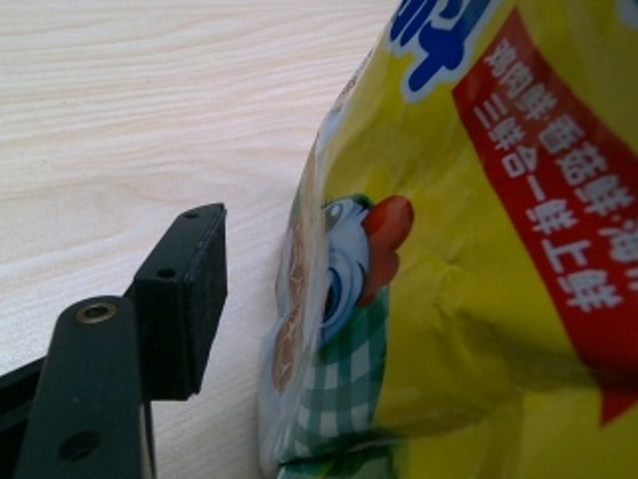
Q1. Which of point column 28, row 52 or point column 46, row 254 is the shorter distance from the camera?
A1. point column 46, row 254

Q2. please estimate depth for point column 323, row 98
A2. 250 mm

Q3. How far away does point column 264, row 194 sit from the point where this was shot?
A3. 194 mm

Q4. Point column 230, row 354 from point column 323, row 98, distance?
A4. 162 mm

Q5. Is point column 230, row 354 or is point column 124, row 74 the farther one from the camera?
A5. point column 124, row 74

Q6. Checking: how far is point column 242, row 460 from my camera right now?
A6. 128 mm

